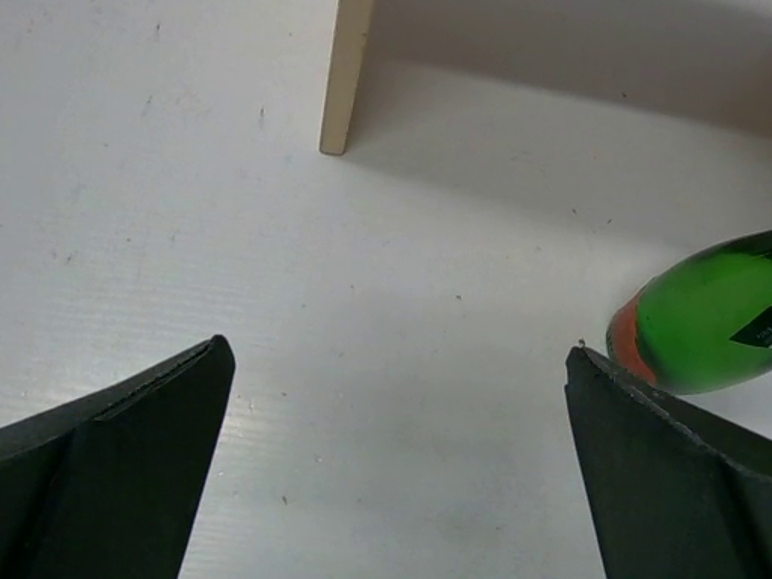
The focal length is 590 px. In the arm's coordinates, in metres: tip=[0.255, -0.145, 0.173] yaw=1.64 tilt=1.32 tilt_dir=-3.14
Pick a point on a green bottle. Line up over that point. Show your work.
Green bottle: at (754, 306)
Going straight down, the gripper lands at: (320, 452)
Error right in the image: about 0.165 m
Error up in the image: about 0.053 m
Image right, in the arm's axes = (cos(yaw), sin(yaw)) = (cos(1.64), sin(1.64)) = (-0.069, 0.998)
Image up, in the arm's axes = (-sin(yaw), cos(yaw)) = (-0.998, -0.069)
Move = error right * image right + error up * image up = 0.165 * (-0.069, 0.998) + 0.053 * (-0.998, -0.069) = (-0.064, 0.161) m
Goal = tip + move = (0.255, -0.145) + (-0.064, 0.161) = (0.191, 0.016) m
Distance to move = sqrt((-0.064)^2 + 0.161^2) = 0.173 m
Lined up already (within 0.02 m)? 0.173 >= 0.02, so no
